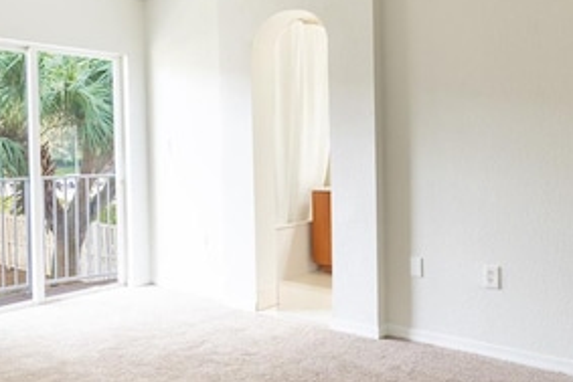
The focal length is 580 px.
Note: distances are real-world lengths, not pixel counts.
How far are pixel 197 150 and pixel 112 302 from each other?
138 cm

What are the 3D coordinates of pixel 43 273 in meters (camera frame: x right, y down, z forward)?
(-1.90, 0.64, 4.73)

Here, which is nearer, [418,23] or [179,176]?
[418,23]

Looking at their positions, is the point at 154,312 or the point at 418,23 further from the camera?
the point at 154,312

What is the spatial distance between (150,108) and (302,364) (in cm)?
293

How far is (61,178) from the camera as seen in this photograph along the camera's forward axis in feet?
16.1

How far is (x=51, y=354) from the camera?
11.6ft

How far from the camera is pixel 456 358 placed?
3216 mm

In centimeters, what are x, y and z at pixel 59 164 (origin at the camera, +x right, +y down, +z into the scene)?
(-186, -23, 490)

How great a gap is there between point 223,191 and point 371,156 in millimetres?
1387

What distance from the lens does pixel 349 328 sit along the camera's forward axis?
12.4 feet

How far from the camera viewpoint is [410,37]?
3.41 m

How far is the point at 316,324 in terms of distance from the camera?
156 inches

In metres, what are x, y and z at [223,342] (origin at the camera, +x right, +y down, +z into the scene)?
(-0.38, 0.93, 3.66)

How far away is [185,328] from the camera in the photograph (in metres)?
3.98

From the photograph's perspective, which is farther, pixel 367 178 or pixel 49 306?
pixel 49 306

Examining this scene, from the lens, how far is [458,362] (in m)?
3.16

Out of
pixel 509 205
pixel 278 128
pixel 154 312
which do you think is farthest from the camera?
pixel 278 128

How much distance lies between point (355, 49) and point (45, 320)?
2.89 metres

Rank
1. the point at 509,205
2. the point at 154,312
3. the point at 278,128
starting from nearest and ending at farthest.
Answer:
the point at 509,205 < the point at 154,312 < the point at 278,128

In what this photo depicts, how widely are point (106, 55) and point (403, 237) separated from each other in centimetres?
306

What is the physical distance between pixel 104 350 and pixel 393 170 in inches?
80.5

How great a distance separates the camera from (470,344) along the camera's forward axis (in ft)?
10.9
